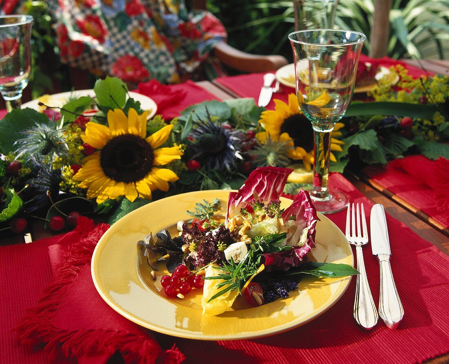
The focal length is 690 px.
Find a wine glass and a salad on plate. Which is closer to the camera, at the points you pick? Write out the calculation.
Wine glass: at (324, 96), depth ≈ 84.6 cm
Salad on plate: at (242, 246), depth ≈ 71.2 cm
Depths: 71.2 < 84.6
Closer to the camera: salad on plate
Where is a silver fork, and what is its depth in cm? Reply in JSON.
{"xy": [362, 284], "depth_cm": 72.7}
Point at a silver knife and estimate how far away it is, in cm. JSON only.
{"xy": [386, 273], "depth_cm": 75.1}
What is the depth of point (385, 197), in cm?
95.7
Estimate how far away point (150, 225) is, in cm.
82.0
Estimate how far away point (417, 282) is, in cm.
75.2
